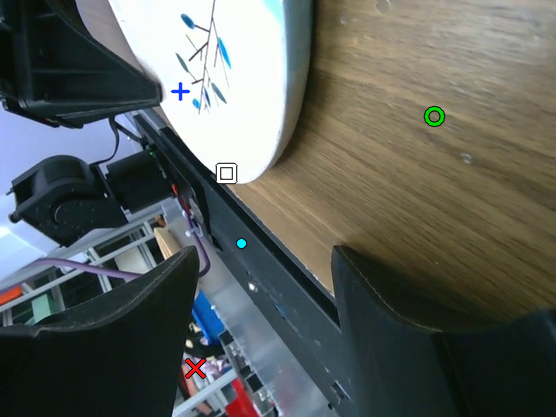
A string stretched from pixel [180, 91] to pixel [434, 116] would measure 17.2 centimetres.
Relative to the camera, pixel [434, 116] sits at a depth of 7.9 centimetres.
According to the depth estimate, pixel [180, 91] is 21.0 centimetres from the camera.
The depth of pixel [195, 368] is 201.9 centimetres.
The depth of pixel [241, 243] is 29.1 centimetres.
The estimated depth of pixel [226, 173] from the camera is 20.0 centimetres.
